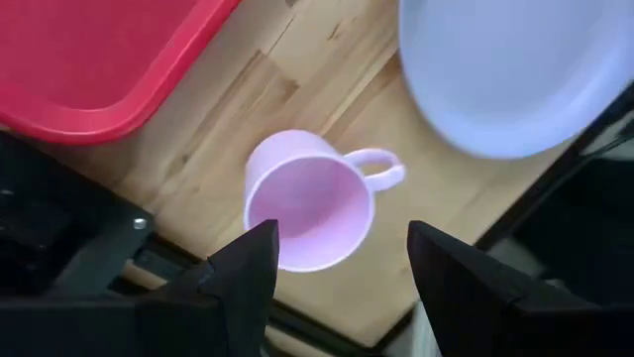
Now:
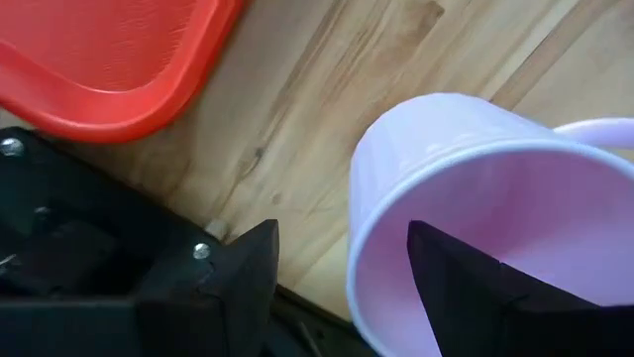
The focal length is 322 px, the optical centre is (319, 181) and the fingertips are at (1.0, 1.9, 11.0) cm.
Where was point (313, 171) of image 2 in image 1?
[222, 171]
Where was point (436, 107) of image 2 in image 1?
[292, 138]
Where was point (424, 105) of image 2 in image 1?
[285, 136]
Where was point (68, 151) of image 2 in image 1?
[41, 150]
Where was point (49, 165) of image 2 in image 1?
[18, 158]
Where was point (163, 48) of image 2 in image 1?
[128, 85]
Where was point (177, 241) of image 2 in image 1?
[117, 216]
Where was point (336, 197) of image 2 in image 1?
[235, 189]
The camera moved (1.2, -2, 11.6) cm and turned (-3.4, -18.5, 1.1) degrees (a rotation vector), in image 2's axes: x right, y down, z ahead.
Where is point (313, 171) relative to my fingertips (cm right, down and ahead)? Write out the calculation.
Same point in image 1: (222, 171)
Lens distortion: small
Without the rotation = (222, 171) rotated by (3.4, 18.5, -1.1) degrees = (328, 153)
Parallax in y = 153 − 171 = -18 px
Pixels from centre = 153 − 181 = -28 px
Depth = (focal length × move down − pixels from centre × move ahead) / parallax = (322 × (-2) − (-28) × 11.6) / (-18) = (-644 − (-324.8)) / (-18) = -319.2 / (-18) = 17.7 cm
Right of the camera = (x − centre x) × depth / focal length = (313 − 319) × 17.7 / 322 = -0.3 cm
Down from the camera = (y − centre y) × depth / focal length = (171 − 181) × 17.7 / 322 = -0.5 cm
From the fingertips = (right, down, depth) − fingertips = (-0.3, -0.5, 17.7) − (1.0, 1.9, 11.0) = (-1.3, -2.4, 6.7) cm
If I closed now, would that point be between the fingertips? no
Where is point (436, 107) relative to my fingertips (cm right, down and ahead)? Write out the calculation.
Same point in image 1: (292, 138)
Lens distortion: small
Without the rotation = (292, 138) rotated by (3.4, 18.5, -1.1) degrees = (397, 116)
Parallax in x = 397 − 436 = -39 px
Pixels from centre = 397 − 319 = 78 px
Depth = (focal length × move right − pixels from centre × move ahead) / parallax = (322 × 1.2 − 78 × 11.6) / (-39) = (386.4 − 904.8) / (-39) = -518.4 / (-39) = 13.3 cm
Right of the camera = (x − centre x) × depth / focal length = (436 − 319) × 13.3 / 322 = 4.8 cm
Down from the camera = (y − centre y) × depth / focal length = (107 − 181) × 13.3 / 322 = -3.1 cm
From the fingertips = (right, down, depth) − fingertips = (4.8, -3.1, 13.3) − (1.0, 1.9, 11.0) = (3.8, -5.0, 2.3) cm
If I closed now, would that point be between the fingertips? no
